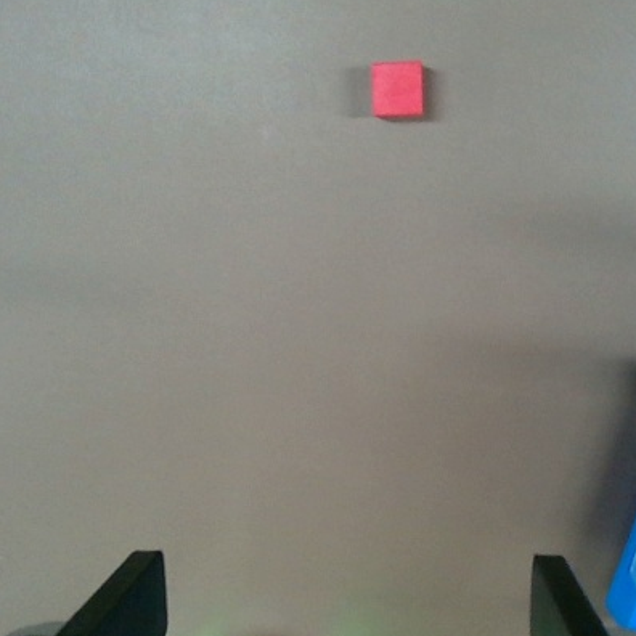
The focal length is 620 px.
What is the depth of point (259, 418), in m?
0.549
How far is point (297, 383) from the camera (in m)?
0.536
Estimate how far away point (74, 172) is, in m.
0.487
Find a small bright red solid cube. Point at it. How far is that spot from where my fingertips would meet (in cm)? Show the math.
Where the fingertips would meet: pixel (349, 593), depth ≈ 16.4 cm
Small bright red solid cube: pixel (395, 82), depth ≈ 42.8 cm
Forward = object depth − fingertip depth = 42.8 − 16.4 = 26.4 cm
Right of the fingertips ≈ 1.5 cm
Down from the fingertips ≈ -25.3 cm
Distance = √(forward² + right² + down²) = √(26.4² + 1.5² + (-25.3)²) = 36.6 cm
